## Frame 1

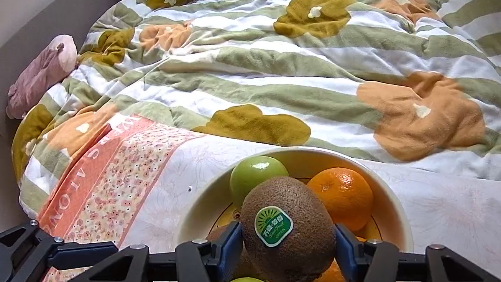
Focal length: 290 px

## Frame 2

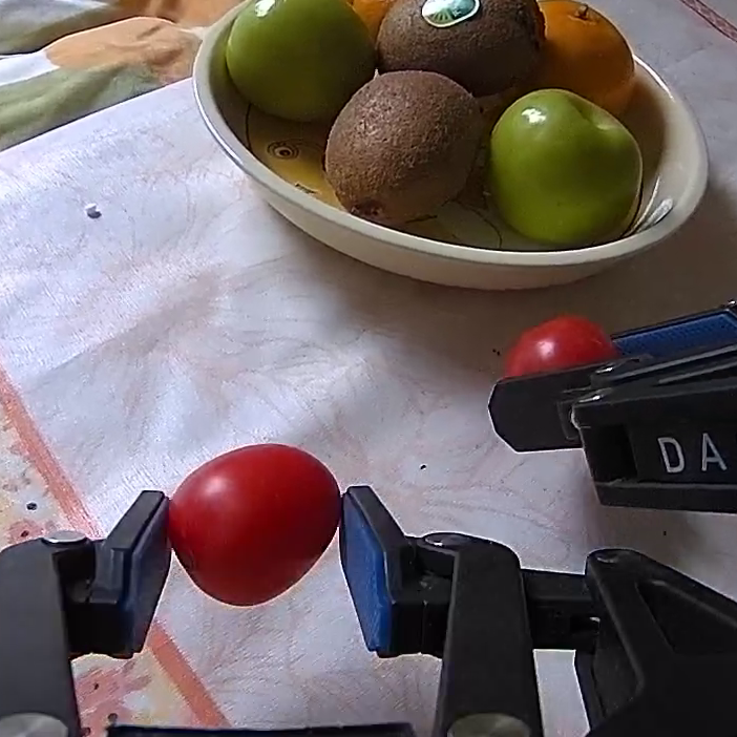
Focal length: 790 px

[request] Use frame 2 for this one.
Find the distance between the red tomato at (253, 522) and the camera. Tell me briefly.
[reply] The red tomato at (253, 522) sits about 136 millimeters away.
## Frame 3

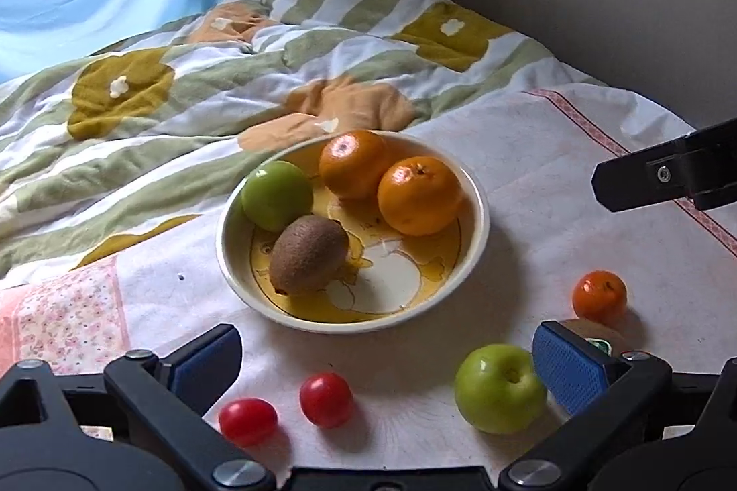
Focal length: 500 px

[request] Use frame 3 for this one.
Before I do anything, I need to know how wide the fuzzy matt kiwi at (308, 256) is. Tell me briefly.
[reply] Best guess: 63 millimeters.
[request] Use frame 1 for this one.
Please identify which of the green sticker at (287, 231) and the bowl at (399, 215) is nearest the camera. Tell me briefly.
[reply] Pretty sure it's the green sticker.
